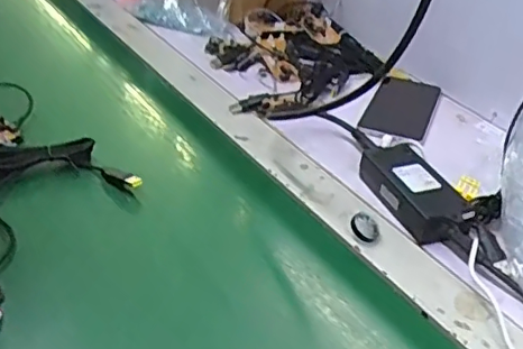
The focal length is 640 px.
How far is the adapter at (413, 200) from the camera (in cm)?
57.8
